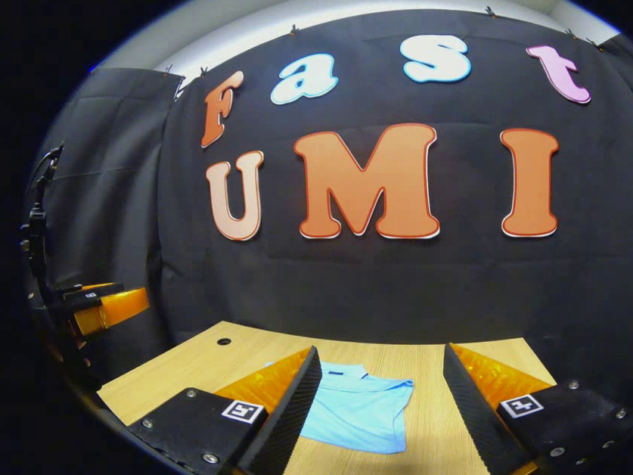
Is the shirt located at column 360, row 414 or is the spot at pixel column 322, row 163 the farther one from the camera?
The spot at pixel column 322, row 163
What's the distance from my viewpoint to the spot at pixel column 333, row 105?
55.9 cm
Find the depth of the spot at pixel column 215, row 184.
76.6 cm
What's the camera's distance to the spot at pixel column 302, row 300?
69.3 cm
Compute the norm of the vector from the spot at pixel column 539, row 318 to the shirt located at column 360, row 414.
54.3 cm
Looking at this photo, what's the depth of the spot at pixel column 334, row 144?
56.5 cm
